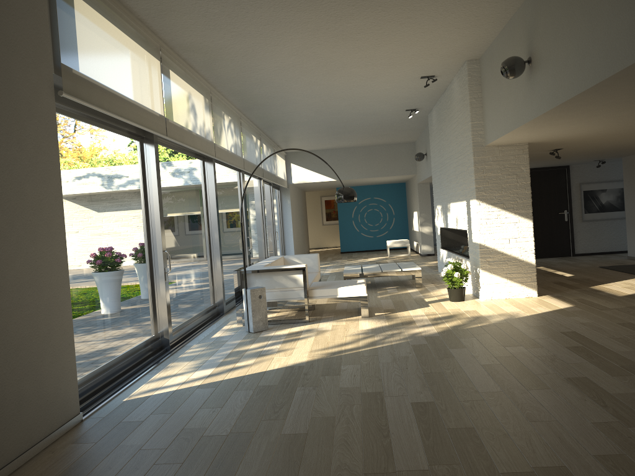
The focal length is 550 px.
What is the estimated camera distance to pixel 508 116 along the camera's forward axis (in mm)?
5825

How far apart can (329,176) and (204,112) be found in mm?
8109

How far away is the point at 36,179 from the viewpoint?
3187 millimetres

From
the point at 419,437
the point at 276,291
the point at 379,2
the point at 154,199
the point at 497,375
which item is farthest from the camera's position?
the point at 276,291

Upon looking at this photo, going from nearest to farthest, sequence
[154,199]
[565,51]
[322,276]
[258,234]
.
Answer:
[565,51] → [154,199] → [258,234] → [322,276]

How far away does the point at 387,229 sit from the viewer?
715 inches

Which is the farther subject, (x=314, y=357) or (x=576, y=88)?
(x=314, y=357)

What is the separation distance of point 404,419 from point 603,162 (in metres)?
9.63

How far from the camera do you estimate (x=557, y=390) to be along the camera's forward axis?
3.44 meters

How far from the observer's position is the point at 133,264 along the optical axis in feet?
16.4

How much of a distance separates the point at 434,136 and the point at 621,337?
6020mm

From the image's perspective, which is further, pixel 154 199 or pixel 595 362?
pixel 154 199

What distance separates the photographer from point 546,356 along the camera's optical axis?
4.21 m

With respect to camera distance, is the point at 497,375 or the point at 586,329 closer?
the point at 497,375

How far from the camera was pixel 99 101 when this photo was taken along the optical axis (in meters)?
4.01

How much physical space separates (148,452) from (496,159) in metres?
5.53

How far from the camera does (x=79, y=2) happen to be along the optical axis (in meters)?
3.80

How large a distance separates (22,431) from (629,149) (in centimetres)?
929

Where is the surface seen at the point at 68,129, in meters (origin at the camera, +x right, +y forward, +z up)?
(-1.82, 4.03, 0.74)

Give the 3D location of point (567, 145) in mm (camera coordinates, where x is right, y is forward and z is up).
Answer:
(3440, 7579, 1180)

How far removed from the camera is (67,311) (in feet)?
11.2

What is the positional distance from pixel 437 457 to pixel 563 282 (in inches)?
247

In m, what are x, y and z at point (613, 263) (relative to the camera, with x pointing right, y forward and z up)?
(5.42, 10.06, -0.59)
